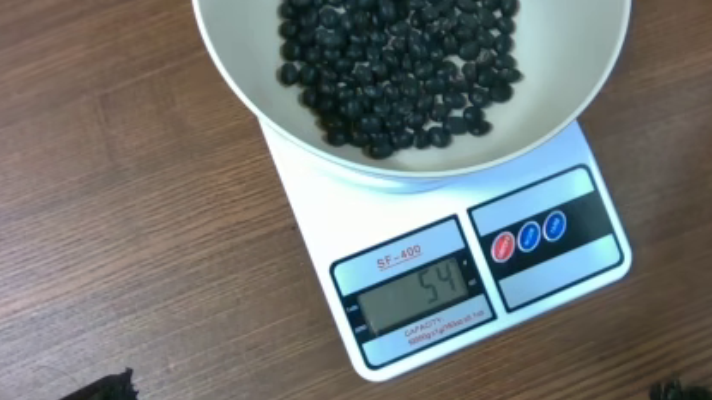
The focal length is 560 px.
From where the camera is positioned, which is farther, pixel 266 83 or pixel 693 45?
pixel 693 45

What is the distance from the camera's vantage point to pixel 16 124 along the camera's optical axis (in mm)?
313

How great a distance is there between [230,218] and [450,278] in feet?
0.387

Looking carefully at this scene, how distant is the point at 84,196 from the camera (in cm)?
30.3

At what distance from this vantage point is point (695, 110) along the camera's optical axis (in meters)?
0.303

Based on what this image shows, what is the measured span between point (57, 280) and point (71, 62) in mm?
118

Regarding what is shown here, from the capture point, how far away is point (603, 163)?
298 mm

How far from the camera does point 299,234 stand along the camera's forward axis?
0.295 metres

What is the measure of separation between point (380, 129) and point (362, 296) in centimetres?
8.0

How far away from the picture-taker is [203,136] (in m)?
0.308

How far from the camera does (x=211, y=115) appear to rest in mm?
310

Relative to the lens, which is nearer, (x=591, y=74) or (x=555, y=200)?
(x=591, y=74)

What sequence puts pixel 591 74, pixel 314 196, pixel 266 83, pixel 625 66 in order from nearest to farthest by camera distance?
pixel 591 74
pixel 266 83
pixel 314 196
pixel 625 66

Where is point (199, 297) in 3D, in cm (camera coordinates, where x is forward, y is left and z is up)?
(29.0, 7.8, -5.0)

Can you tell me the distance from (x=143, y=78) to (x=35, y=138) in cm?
6.3

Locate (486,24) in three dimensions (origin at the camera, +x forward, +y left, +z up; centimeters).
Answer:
(26.6, -6.3, 8.5)

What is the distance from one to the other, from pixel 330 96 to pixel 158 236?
11.7 centimetres

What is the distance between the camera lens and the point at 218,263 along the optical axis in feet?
0.963

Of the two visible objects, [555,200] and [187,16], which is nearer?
[555,200]

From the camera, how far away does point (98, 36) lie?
322 mm

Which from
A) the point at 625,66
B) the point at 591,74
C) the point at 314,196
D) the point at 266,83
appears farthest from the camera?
the point at 625,66

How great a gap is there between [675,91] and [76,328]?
1.138 feet

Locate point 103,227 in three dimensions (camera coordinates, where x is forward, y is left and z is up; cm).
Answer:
(29.9, 12.8, -1.4)
